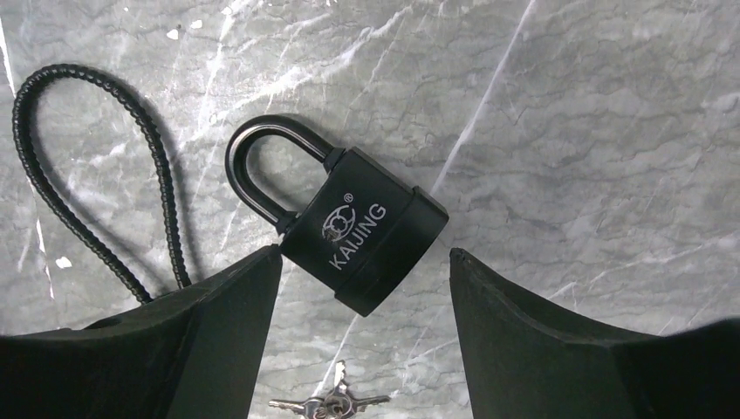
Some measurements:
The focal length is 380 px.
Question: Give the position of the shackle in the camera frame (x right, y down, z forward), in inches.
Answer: (-1.6, -1.3, 6.1)

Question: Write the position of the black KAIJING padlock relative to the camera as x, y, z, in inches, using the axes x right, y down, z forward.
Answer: (-0.1, 0.3, 5.8)

